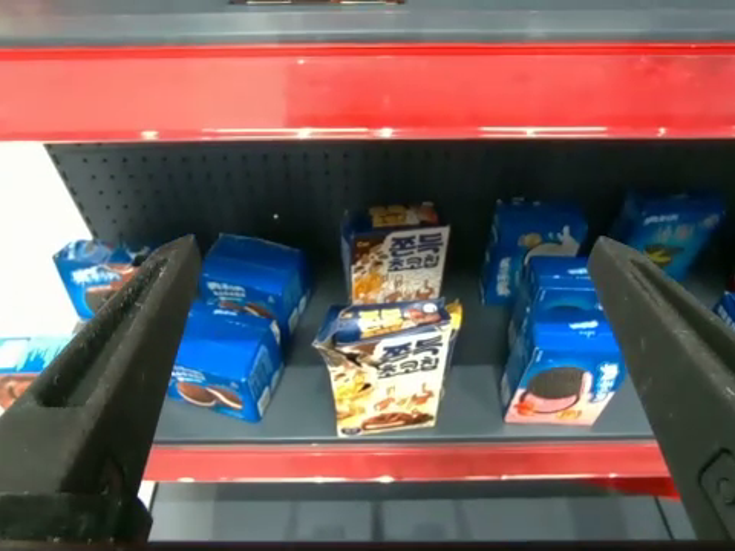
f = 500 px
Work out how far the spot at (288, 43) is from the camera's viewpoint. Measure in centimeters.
21.5 cm
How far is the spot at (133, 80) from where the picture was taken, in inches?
8.7 in
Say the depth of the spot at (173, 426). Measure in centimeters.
55.0 cm
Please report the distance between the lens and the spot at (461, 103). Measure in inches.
8.7 in
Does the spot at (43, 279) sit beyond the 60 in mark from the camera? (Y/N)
N
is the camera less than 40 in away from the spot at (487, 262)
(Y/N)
Y
